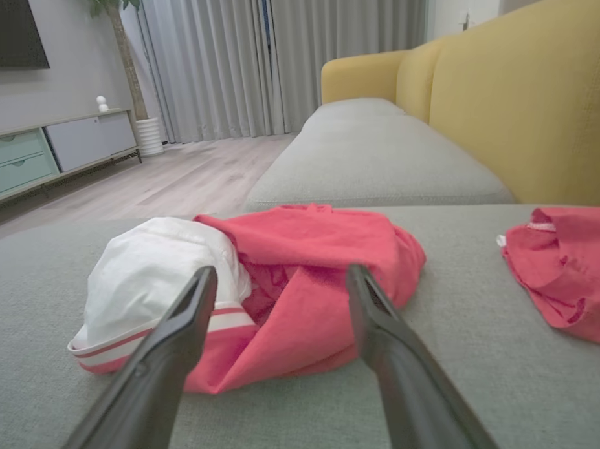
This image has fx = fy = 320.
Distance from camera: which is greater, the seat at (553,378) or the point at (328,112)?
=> the point at (328,112)
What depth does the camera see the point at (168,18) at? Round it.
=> 11 ft
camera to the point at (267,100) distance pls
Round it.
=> 12 ft
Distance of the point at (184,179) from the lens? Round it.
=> 7 ft
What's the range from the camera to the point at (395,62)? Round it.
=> 8 ft
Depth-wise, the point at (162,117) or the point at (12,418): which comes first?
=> the point at (12,418)
